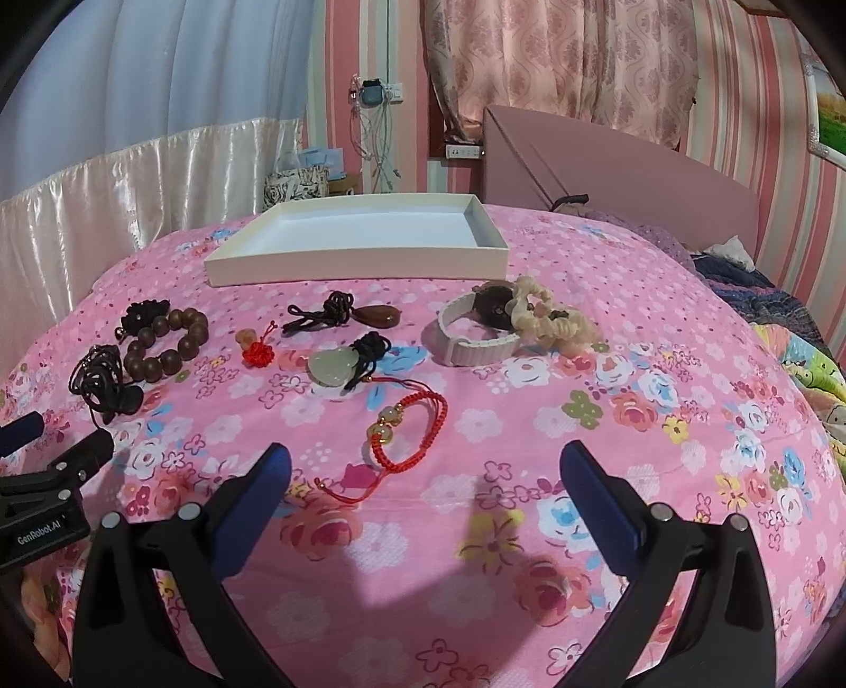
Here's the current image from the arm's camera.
Prompt: Work out how far the pink floral bedspread near 468,574 is from the camera's viewpoint.
Response: 112 millimetres from the camera.

Prompt: What's the depth to the white tray near 374,235?
Response: The depth is 412 millimetres.

Prompt: Which sits in front relative to the camera, the watch near 489,299 or the jade pendant near 333,366?
Response: The jade pendant, by the look of it.

Prompt: What does the jade pendant near 333,366 measure across?
Response: Something like 32 millimetres.

